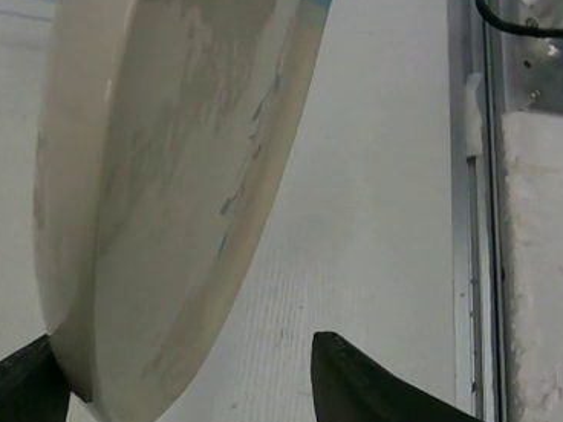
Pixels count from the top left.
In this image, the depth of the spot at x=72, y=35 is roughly 8 cm.
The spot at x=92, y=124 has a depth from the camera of 8 cm.
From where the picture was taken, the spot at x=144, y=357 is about 14 cm away.
